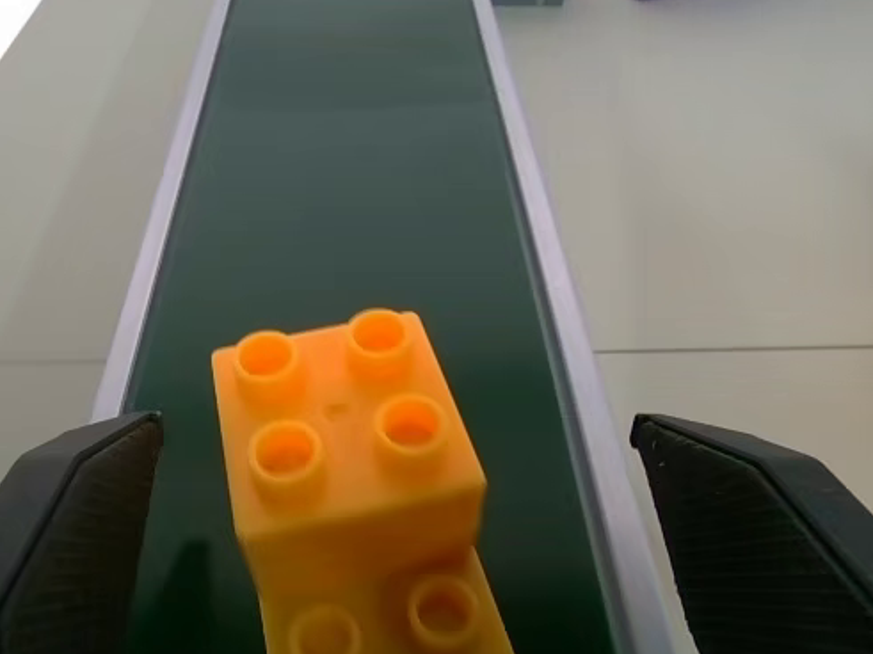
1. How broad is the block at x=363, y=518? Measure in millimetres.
I'd estimate 28 mm.
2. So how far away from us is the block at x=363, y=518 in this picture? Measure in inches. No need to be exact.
Roughly 3 in.
